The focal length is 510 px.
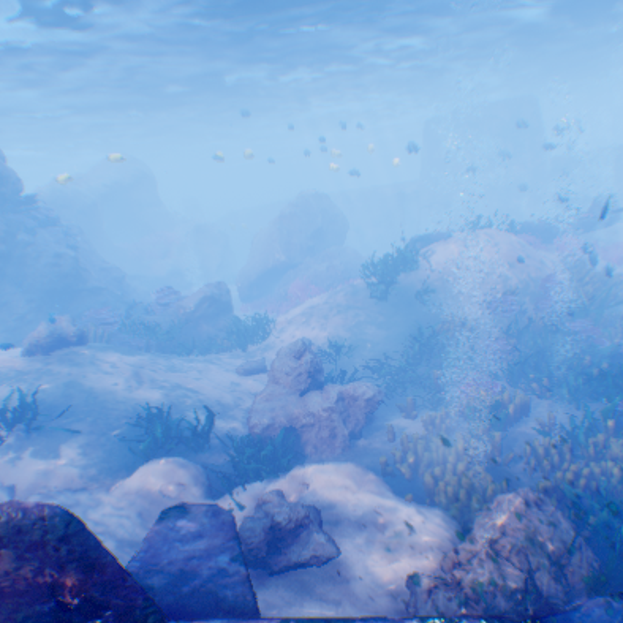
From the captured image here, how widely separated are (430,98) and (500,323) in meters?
37.4

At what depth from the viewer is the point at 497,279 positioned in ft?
60.6

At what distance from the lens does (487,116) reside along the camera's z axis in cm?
4413

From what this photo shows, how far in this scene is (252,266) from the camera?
97.6 feet

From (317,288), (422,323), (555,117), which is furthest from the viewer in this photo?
(555,117)

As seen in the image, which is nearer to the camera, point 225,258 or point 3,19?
point 3,19

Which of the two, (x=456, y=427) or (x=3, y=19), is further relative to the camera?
(x=3, y=19)

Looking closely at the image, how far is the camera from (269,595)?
258 inches

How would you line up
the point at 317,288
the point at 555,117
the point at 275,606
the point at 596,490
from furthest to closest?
the point at 555,117, the point at 317,288, the point at 596,490, the point at 275,606

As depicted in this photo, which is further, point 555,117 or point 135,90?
point 555,117

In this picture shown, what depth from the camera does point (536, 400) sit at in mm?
13051

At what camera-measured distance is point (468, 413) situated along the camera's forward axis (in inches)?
422

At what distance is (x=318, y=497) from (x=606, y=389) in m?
8.52

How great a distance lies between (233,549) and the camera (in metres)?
5.62

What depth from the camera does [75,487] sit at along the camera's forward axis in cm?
1015

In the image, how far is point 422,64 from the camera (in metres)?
34.8

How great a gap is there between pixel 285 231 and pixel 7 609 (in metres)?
27.3

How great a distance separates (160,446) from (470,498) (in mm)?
6799

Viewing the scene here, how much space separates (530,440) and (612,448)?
1.81 meters

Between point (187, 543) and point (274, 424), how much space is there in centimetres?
625

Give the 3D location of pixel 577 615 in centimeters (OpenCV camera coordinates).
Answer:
(235, 269, 409)

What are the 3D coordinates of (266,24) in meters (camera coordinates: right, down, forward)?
(-1.90, -11.91, 23.57)

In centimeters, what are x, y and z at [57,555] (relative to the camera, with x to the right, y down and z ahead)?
(-213, 206, 400)
